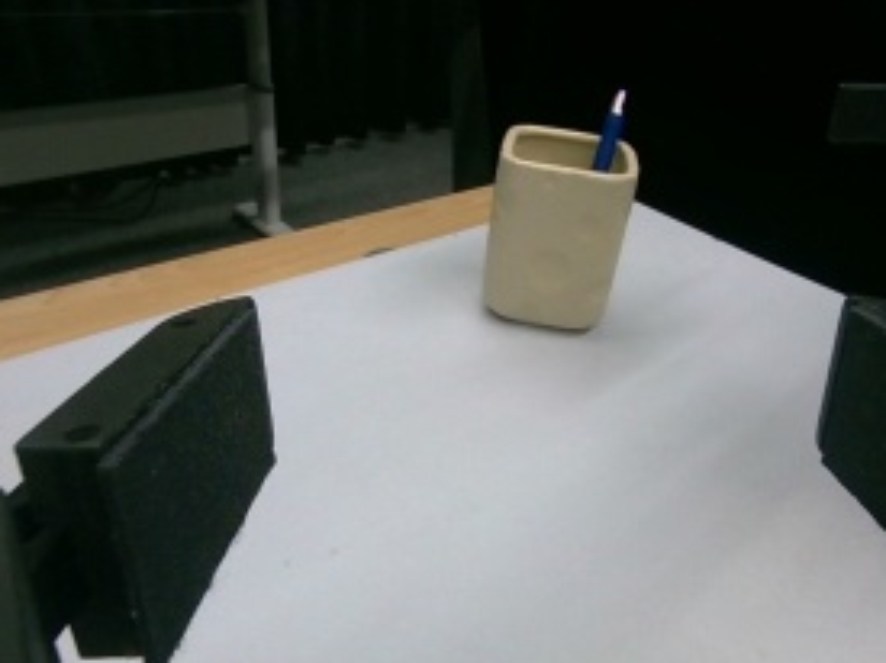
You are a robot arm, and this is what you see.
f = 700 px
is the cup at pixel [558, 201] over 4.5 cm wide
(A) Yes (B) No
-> A
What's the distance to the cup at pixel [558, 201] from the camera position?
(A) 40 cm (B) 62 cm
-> A
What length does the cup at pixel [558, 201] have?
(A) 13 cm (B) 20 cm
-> A
